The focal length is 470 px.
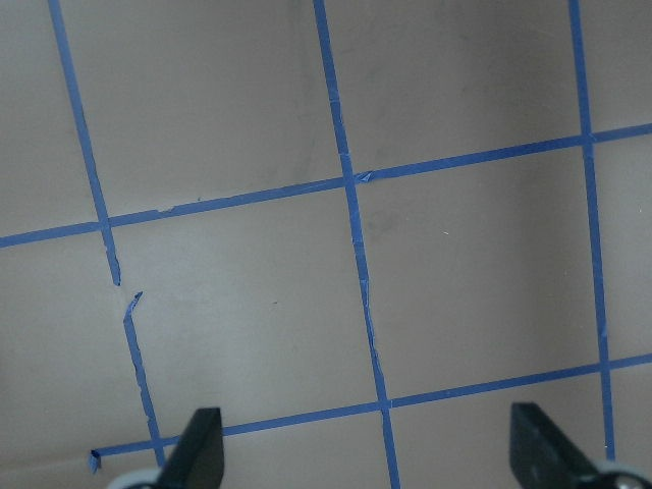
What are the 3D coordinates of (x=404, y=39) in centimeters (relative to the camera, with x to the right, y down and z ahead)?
(7.2, -19.4, 44.2)

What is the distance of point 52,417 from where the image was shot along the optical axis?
1.602ft

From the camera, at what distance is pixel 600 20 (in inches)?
17.41

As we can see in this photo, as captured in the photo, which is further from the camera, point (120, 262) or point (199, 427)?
point (120, 262)

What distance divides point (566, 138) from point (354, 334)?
0.28 meters

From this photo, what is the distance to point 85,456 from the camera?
0.49 metres

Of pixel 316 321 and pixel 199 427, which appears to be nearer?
pixel 199 427

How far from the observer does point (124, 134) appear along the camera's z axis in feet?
1.48

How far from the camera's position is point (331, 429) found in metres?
0.50

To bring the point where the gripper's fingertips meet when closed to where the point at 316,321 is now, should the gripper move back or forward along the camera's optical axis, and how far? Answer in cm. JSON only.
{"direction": "forward", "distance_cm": 31.9}

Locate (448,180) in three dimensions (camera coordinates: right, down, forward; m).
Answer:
(0.118, -0.064, 0.462)

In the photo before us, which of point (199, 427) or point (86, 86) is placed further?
point (86, 86)

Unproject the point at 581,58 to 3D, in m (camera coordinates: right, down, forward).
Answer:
(0.241, -0.178, 0.447)

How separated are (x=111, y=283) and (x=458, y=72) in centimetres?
39.5

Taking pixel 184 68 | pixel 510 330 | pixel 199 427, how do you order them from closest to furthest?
pixel 199 427
pixel 184 68
pixel 510 330

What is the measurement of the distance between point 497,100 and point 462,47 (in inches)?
2.37

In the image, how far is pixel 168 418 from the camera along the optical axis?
491mm

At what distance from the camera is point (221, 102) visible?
0.45 metres

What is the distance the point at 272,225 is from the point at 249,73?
145mm

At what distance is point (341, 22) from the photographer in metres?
0.44

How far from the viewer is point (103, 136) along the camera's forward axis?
0.45 metres

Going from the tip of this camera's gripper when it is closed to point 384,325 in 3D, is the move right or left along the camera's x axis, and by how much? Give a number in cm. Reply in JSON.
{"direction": "right", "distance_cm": 4.6}

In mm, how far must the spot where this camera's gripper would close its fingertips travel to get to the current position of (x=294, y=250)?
316

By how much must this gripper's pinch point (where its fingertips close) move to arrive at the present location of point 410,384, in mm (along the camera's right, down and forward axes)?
(74, 86, 331)

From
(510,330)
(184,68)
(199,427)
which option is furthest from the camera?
(510,330)

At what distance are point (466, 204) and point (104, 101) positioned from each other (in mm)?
360

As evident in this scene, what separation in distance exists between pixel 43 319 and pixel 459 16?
501 mm
